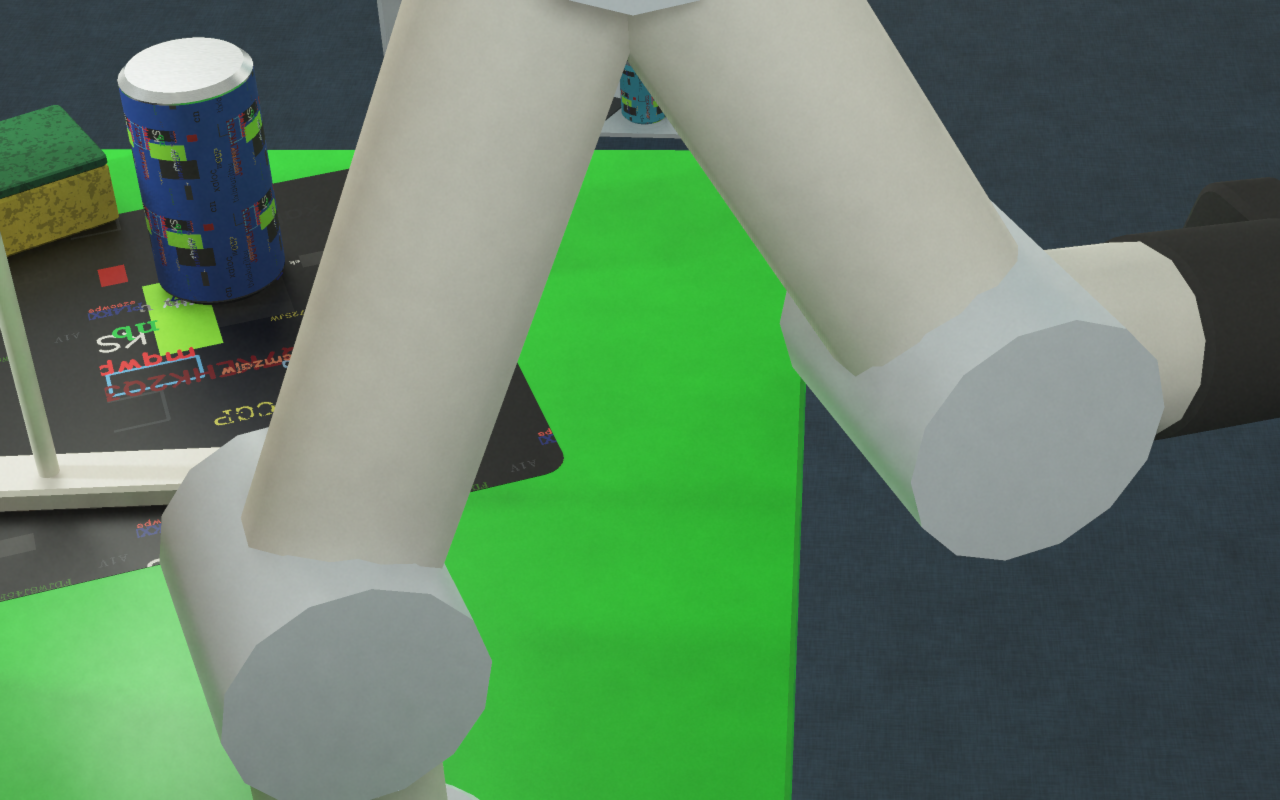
**Question:** How far back from the lens is the can @ (203, 169) (cm)? A rough figure will do. Number only.
**Answer:** 108

**Question:** Before I do anything, I need to know how wide the can @ (203, 169) is. Report lengths in cm. A rough figure will do. Number only.
**Answer:** 6

**Question:** What size is the can @ (203, 169) along its longest edge (cm)? A rough figure will do. Number only.
**Answer:** 13

